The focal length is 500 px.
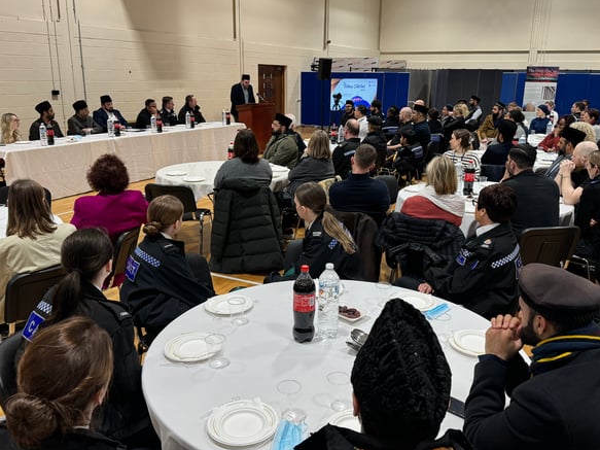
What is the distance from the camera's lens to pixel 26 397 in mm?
1194

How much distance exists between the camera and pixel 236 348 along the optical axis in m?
2.05

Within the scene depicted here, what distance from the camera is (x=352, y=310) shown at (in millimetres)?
2338

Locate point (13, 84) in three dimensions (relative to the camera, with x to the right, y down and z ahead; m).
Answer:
(-5.18, -2.54, 9.14)

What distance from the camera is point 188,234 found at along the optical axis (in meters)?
6.29

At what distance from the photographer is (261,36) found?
48.2 feet

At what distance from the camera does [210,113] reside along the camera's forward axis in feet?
44.3

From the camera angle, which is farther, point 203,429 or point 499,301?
point 499,301

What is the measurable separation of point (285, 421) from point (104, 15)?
10.9m

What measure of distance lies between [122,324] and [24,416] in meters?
0.83

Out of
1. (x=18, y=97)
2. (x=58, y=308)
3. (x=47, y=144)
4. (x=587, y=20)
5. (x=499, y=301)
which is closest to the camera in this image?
(x=58, y=308)

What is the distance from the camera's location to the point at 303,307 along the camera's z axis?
6.81 ft

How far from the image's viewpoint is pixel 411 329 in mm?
1001

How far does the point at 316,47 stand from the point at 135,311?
1574 centimetres

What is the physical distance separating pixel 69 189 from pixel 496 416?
24.8ft

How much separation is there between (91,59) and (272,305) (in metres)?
9.64

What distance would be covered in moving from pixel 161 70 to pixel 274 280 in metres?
9.94

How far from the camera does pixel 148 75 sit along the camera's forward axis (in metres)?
11.6

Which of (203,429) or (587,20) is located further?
(587,20)

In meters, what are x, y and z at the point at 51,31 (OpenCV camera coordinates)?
(-4.70, -3.67, 9.54)

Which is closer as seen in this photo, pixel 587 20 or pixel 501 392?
pixel 501 392

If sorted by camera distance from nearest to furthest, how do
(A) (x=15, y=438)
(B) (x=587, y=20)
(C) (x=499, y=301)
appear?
1. (A) (x=15, y=438)
2. (C) (x=499, y=301)
3. (B) (x=587, y=20)

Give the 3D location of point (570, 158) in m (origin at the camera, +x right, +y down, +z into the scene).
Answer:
(3.10, -0.77, 5.73)
